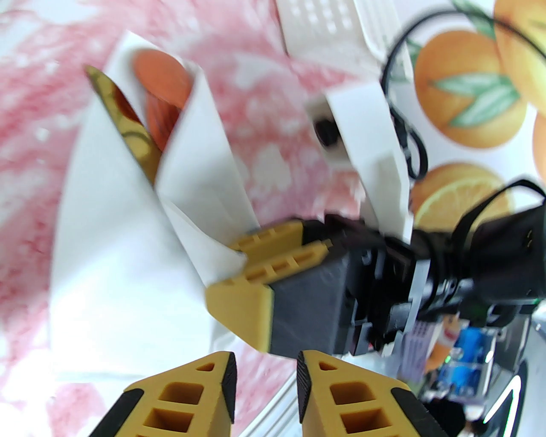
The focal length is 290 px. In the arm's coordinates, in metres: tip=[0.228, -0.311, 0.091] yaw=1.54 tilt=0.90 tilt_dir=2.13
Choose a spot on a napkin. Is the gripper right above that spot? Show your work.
Napkin: pixel (133, 266)
Where the gripper would land: (142, 297)
Gap right in the picture: about -0.005 m
Gap up in the picture: about 0.018 m
Picture right, in the arm's axes = (cos(yaw), sin(yaw)) = (cos(1.54), sin(1.54)) = (0.031, 1.000)
Picture up, in the arm's axes = (-sin(yaw), cos(yaw)) = (-1.000, 0.031)
Move = gap right * picture right + gap up * picture up = -0.005 * (0.031, 1.000) + 0.018 * (-1.000, 0.031) = (-0.018, -0.004) m
Target = tip + move = (0.228, -0.311) + (-0.018, -0.004) = (0.210, -0.315) m
Length of the move = sqrt((-0.018)^2 + (-0.004)^2) = 0.018 m
Lined up (within 0.02 m)? 0.018 < 0.02, so yes
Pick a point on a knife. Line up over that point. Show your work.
Knife: pixel (143, 147)
Where the gripper would land: (142, 297)
Gap right in the picture: about -0.001 m
Gap up in the picture: about 0.083 m
Picture right, in the arm's axes = (cos(yaw), sin(yaw)) = (cos(1.54), sin(1.54)) = (0.031, 1.000)
Picture up, in the arm's axes = (-sin(yaw), cos(yaw)) = (-1.000, 0.031)
Move = gap right * picture right + gap up * picture up = -0.001 * (0.031, 1.000) + 0.083 * (-1.000, 0.031) = (-0.083, 0.002) m
Target = tip + move = (0.228, -0.311) + (-0.083, 0.002) = (0.145, -0.309) m
Length of the move = sqrt((-0.083)^2 + 0.002^2) = 0.083 m
Lined up before moving (within 0.02 m)? 0.083 >= 0.02, so no
